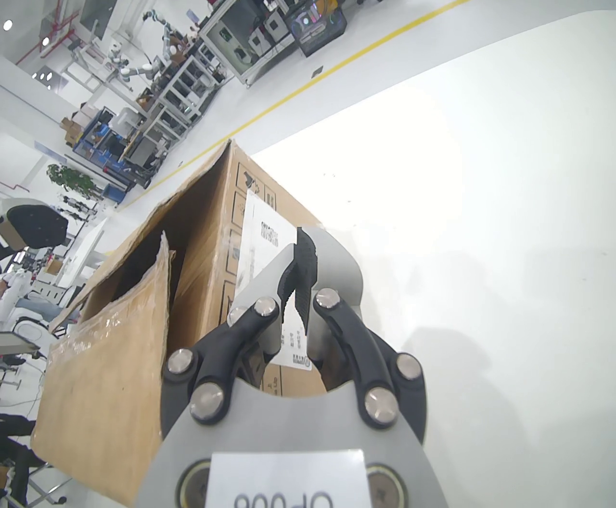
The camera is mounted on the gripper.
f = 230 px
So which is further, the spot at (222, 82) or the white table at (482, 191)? the spot at (222, 82)
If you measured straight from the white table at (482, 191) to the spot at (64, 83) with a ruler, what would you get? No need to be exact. 713cm
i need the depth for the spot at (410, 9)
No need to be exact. 161cm
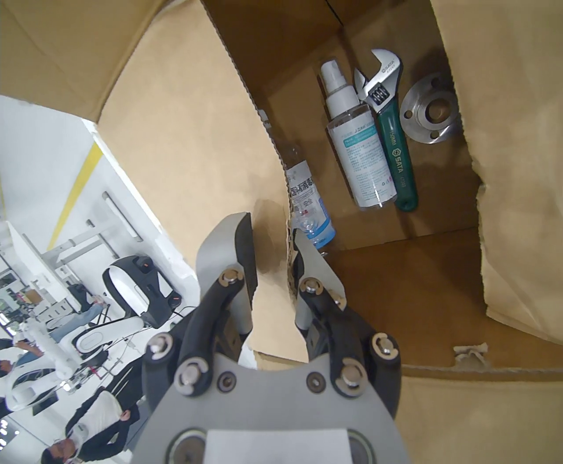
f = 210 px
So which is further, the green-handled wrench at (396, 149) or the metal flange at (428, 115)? the green-handled wrench
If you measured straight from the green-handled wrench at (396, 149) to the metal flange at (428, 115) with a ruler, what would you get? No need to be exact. 4cm
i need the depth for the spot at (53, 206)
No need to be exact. 225cm
